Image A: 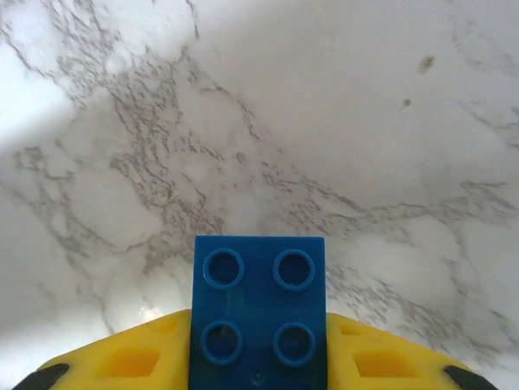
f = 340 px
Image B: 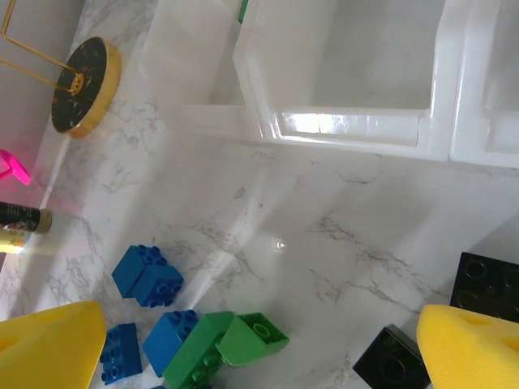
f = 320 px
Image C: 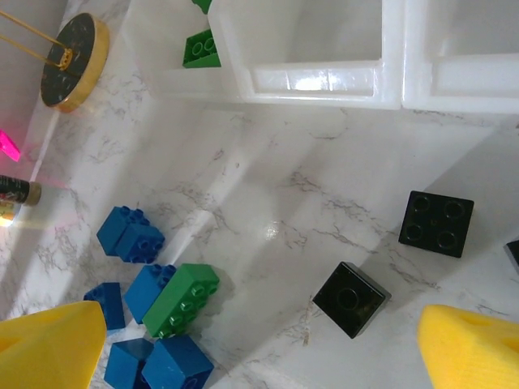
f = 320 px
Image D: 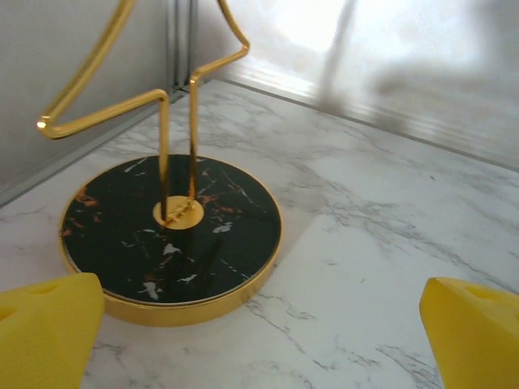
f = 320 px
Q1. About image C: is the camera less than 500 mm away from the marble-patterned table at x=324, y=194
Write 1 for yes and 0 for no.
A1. 1

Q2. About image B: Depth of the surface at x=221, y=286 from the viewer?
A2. roughly 273 mm

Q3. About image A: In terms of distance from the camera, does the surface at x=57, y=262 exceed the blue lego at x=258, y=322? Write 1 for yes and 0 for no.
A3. 1

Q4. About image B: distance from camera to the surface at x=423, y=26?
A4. roughly 221 mm

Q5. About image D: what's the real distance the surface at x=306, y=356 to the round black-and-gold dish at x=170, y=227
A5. roughly 120 mm

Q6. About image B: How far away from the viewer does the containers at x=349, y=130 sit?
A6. roughly 196 mm

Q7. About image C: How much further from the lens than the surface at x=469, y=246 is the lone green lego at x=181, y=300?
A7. roughly 68 mm

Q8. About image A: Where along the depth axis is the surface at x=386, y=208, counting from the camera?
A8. roughly 114 mm

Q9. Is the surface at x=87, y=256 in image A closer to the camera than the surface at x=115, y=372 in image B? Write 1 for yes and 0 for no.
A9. 1

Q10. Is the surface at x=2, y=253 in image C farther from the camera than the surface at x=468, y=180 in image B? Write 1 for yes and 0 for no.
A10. 1

